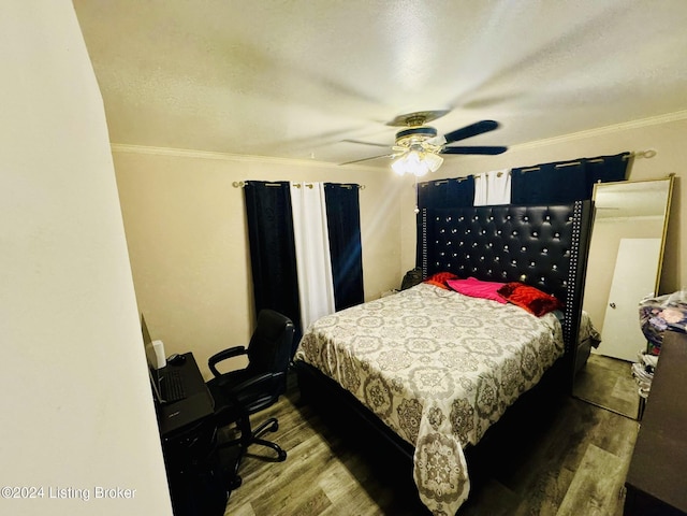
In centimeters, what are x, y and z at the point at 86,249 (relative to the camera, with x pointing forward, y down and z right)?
(45, -1, -44)

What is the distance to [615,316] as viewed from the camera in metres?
2.34

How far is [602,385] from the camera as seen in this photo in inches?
94.0

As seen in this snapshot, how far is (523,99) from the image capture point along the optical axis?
1611 millimetres

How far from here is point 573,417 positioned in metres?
2.09

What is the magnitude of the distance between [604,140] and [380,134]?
2001mm

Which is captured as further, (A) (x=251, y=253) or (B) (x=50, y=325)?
(A) (x=251, y=253)

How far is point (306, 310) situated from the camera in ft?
10.3

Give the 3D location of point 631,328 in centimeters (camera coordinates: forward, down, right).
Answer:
(226, 61, 249)

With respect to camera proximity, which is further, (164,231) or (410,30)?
(164,231)

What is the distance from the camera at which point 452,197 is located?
3.34 m

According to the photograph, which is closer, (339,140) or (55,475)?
(55,475)

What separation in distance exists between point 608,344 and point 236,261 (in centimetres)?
371

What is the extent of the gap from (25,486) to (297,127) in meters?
2.04

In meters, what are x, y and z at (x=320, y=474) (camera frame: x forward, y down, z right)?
(1.76, 1.45, -0.15)

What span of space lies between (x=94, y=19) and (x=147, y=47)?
0.55ft

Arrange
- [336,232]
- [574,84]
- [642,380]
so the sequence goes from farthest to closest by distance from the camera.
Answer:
[336,232], [642,380], [574,84]

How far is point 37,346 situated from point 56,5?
629 mm

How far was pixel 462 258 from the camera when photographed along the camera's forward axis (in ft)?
10.7

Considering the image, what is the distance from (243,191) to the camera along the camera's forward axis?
271cm

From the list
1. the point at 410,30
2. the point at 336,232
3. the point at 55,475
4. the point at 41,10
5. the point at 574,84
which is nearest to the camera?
the point at 55,475

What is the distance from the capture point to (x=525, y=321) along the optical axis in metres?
2.13

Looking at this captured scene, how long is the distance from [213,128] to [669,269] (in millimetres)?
3710
